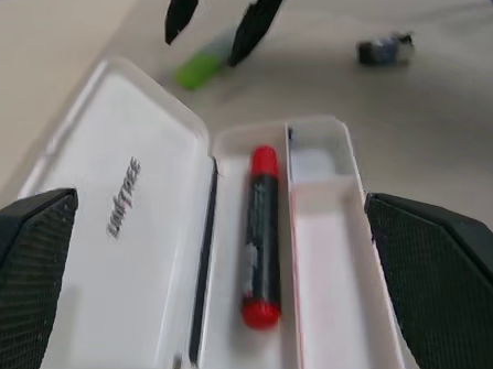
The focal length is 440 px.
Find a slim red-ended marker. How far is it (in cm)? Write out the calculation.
Position in the image: (261, 262)
Edge pixels: (246, 237), (277, 237)
Size in the image = 277 − 246 = 31 px
Physical size ≈ 1.5 cm
Depth = focal length × physical size ÷ size in the image = 440 × 1.5 ÷ 31 = 21.3 cm
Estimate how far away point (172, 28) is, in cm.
39.3
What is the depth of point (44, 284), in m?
0.08
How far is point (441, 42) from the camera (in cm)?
32.8
